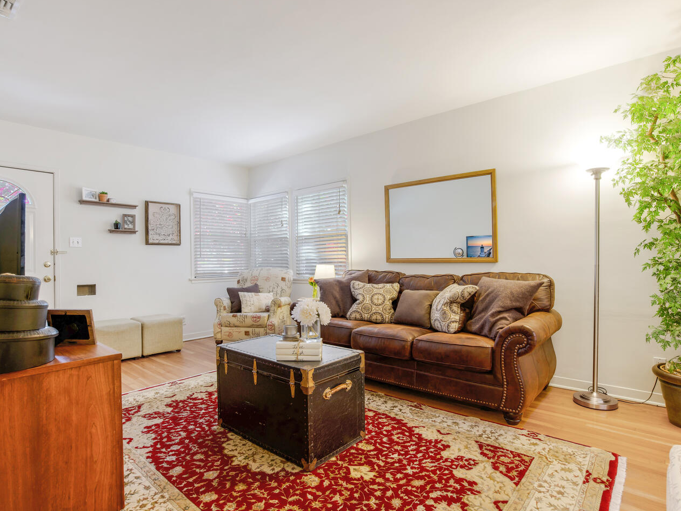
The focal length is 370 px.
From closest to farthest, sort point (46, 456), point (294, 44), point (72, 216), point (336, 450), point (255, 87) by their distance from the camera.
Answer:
point (46, 456) < point (336, 450) < point (294, 44) < point (255, 87) < point (72, 216)

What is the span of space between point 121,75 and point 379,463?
350cm

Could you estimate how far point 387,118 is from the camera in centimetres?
416

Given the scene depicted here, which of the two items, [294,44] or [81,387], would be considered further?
[294,44]

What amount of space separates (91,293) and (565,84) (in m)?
5.55

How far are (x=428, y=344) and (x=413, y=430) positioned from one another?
2.17 feet

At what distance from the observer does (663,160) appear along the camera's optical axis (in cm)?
260

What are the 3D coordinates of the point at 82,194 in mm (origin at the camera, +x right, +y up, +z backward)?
(-3128, 735, -4500)

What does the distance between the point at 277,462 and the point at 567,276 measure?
2.78 m

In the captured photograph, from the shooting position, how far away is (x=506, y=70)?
10.1 ft

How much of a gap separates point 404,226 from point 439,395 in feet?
6.26

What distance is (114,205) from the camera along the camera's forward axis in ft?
15.6

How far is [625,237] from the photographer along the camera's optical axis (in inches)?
118

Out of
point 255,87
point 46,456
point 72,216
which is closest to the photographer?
point 46,456

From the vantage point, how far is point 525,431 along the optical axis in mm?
2457

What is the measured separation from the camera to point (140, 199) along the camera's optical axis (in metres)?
5.05

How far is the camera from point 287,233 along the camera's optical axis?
18.7 feet

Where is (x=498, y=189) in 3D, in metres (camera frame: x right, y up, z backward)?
(1.54, 0.64, -3.63)

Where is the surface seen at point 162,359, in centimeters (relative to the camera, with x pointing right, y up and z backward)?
(-212, -124, -444)

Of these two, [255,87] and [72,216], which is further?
[72,216]

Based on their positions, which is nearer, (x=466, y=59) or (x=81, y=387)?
(x=81, y=387)

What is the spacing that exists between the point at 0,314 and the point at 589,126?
13.0 feet

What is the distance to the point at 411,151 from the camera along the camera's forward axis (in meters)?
4.26
